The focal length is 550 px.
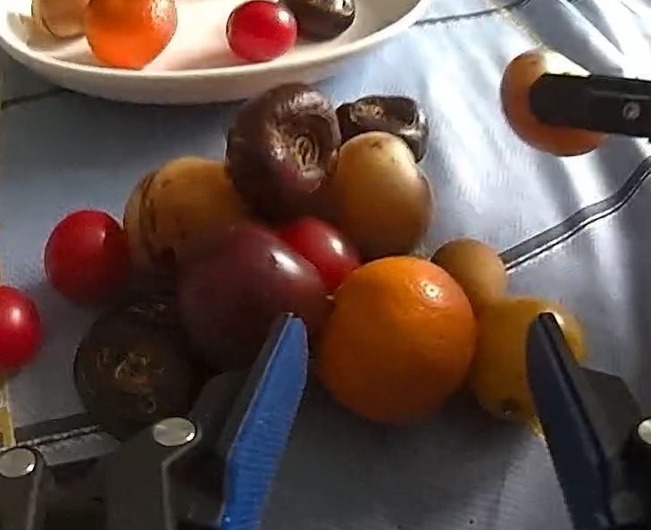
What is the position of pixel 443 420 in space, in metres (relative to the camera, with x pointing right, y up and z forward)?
(0.034, -0.048, 0.160)

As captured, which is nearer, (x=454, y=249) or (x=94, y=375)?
(x=94, y=375)

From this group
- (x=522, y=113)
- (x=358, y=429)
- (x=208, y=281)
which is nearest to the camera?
(x=208, y=281)

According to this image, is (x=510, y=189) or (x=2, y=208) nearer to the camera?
(x=2, y=208)

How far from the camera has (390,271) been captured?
0.144 m

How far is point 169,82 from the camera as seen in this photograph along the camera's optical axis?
0.198m

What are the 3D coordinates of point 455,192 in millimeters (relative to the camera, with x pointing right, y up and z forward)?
(54, 30, 223)

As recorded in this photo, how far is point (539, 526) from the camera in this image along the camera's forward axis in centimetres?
13.7

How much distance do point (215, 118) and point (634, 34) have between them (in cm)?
30.5

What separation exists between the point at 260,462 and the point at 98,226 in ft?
0.360

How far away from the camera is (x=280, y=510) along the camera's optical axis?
142 mm

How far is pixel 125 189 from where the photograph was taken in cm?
20.9

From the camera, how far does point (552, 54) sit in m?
0.181

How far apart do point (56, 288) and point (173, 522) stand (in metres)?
0.125

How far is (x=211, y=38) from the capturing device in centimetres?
26.5

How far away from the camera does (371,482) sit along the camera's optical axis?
148 mm

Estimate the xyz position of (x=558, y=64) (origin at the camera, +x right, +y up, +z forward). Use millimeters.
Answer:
(84, 72, 177)

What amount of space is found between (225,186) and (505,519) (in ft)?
0.417

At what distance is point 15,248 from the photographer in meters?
0.187

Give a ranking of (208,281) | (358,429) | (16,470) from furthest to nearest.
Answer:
(358,429) → (208,281) → (16,470)

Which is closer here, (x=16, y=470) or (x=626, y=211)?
(x=16, y=470)

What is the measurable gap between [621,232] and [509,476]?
12.5cm

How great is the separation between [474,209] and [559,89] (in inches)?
2.67
